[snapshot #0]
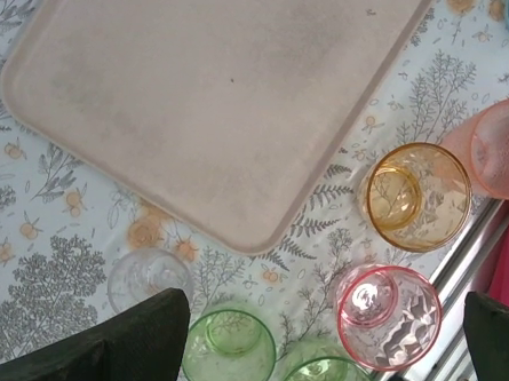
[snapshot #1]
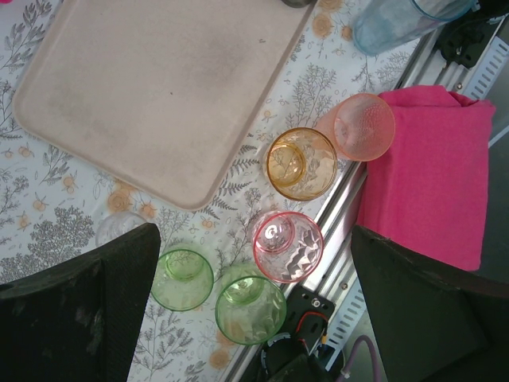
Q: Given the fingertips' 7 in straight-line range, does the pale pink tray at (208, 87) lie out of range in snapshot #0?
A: yes
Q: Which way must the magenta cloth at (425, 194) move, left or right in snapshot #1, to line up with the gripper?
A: left
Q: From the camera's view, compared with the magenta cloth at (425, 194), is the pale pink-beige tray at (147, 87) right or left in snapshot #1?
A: left
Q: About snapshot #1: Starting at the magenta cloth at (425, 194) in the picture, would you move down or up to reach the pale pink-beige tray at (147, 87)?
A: up
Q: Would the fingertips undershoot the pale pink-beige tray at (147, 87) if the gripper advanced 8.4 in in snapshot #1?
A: yes
